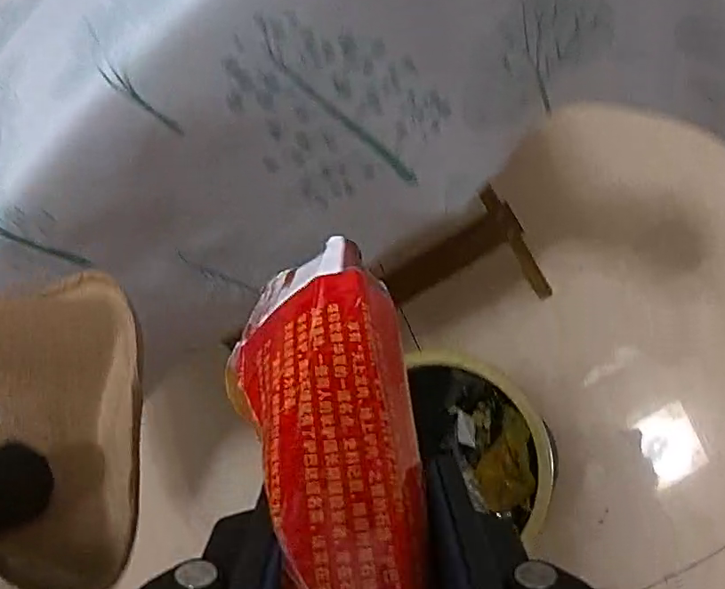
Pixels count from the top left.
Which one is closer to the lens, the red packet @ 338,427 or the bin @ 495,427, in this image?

the red packet

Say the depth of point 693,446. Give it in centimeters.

roughly 59.7 centimetres

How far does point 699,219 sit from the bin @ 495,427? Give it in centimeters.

roughly 42.1 centimetres

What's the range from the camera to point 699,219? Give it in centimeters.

roughly 66.1 centimetres

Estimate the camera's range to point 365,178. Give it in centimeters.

roughly 26.3 centimetres

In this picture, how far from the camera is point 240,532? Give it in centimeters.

roughly 9.1 centimetres

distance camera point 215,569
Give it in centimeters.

roughly 7.7 centimetres

